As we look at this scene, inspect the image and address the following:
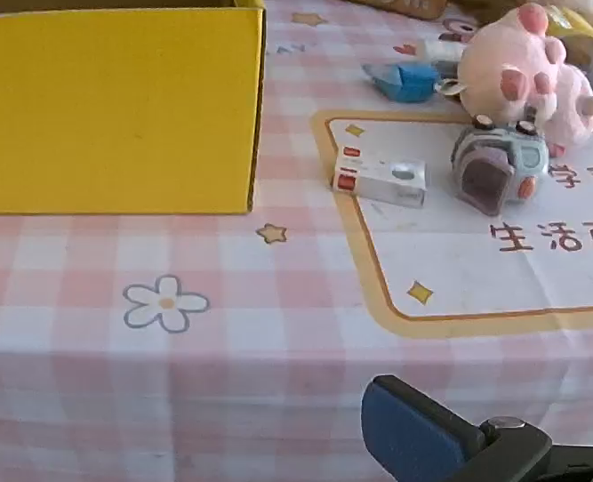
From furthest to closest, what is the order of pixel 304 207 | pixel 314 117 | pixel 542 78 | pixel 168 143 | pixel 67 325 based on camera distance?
pixel 314 117, pixel 542 78, pixel 304 207, pixel 168 143, pixel 67 325

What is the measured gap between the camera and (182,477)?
0.339 m

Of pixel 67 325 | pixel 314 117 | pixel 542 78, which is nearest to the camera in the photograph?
pixel 67 325

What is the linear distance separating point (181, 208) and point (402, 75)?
0.714 feet

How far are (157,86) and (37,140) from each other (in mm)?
67

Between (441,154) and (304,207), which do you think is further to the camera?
(441,154)

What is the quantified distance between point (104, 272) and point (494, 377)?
0.197 metres

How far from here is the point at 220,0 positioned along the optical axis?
47.5 centimetres

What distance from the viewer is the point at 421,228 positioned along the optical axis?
37.1cm

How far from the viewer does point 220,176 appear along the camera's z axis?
0.339 meters

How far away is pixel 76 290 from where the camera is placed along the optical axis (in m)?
0.301

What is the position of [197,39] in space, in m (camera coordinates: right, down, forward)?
(-0.042, -0.091, 0.288)

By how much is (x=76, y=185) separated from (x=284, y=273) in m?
0.116

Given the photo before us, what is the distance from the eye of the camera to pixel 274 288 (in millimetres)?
320

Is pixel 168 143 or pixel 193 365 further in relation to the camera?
pixel 168 143

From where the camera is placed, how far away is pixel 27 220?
1.091 ft

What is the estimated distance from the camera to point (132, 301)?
30.1 cm

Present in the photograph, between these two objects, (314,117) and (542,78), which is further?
(314,117)

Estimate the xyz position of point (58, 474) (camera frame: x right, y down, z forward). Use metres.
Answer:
(-0.125, 0.129, 0.329)

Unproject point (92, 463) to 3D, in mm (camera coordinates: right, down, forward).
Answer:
(-103, 118, 324)

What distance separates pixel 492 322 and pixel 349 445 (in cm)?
9.4

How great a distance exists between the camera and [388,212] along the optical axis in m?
0.379

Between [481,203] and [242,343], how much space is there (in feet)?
0.593
